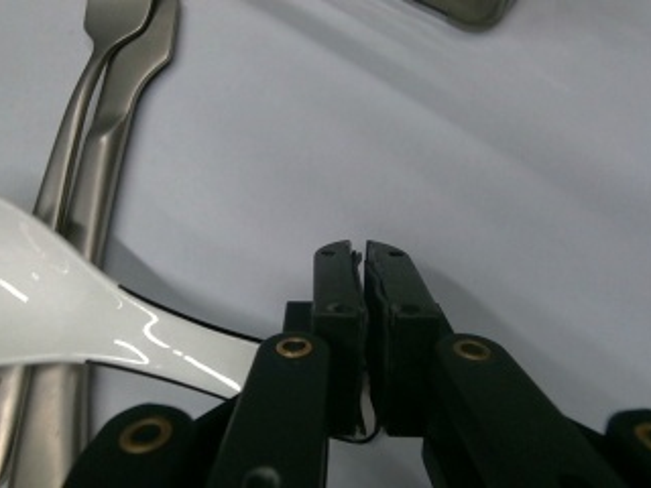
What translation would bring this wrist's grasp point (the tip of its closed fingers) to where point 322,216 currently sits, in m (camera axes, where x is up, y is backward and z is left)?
(0.016, -0.009, 0.006)

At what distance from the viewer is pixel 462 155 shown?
0.125 metres

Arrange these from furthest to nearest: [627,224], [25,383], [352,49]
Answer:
[352,49] → [627,224] → [25,383]

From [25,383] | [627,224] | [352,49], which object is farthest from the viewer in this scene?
[352,49]

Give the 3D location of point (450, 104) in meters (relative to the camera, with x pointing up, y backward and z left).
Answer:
(0.041, -0.131, -0.037)

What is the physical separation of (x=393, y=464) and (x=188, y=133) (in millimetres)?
105

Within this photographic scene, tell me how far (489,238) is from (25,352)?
0.114 meters

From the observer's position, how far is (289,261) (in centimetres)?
11.8

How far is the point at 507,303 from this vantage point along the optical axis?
4.39 inches

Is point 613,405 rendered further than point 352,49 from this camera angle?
No

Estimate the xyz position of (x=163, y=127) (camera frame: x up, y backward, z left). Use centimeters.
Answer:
(3.6, -13.3, 4.9)

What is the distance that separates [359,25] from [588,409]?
12.6cm

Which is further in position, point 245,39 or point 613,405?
point 245,39

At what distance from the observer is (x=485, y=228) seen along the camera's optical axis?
0.118 meters

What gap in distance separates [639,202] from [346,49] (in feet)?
0.307

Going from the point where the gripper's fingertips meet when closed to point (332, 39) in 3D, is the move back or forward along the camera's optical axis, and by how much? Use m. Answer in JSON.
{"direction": "forward", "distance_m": 0.028}

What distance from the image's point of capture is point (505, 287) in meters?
0.113

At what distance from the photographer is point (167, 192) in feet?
0.413

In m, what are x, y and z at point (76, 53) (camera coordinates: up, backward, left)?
(0.064, -0.144, 0.083)

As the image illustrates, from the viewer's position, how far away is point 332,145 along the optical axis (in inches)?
5.05

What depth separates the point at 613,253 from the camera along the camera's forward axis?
0.114m

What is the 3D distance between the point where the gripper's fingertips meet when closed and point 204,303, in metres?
0.038

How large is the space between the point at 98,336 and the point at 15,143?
0.080 metres

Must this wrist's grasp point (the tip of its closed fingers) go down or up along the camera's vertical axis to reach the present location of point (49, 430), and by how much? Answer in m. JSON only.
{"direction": "down", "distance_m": 0.030}

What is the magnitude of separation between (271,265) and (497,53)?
0.308 ft

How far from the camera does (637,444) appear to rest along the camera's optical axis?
0.055m

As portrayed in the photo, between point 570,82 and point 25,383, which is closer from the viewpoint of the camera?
point 25,383
